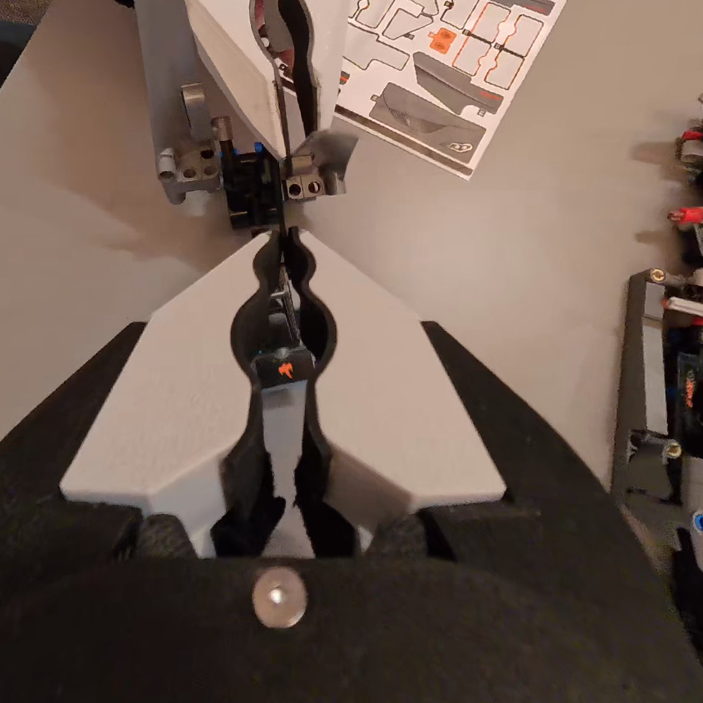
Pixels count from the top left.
Operator: How far does the spot at pixel x=568, y=138 lie from the point of view of this shot?
(a) 0.432 m (b) 0.238 m (c) 0.783 m
Robot: b
Operator: I'm wondering how far the spot at pixel x=561, y=96 is from the spot at pixel x=631, y=238.
(a) 0.046 m (b) 0.081 m
Robot: b
Operator: Using depth, how far is the spot at pixel x=18, y=454 from the spot at pixel x=317, y=126?
(a) 0.125 m (b) 0.077 m (c) 0.048 m
Robot: a
Operator: Checking: how far is the spot at pixel x=561, y=96 from my camera right now?
(a) 0.518 m (b) 0.241 m
Robot: b
Operator: Camera-wise, the spot at pixel x=631, y=238 or the spot at pixel x=411, y=442, which is closer?
(a) the spot at pixel x=411, y=442 (b) the spot at pixel x=631, y=238
Robot: a
Operator: is the spot at pixel x=690, y=114 closer than 0.47 m to the camera
(a) No (b) Yes
Robot: b
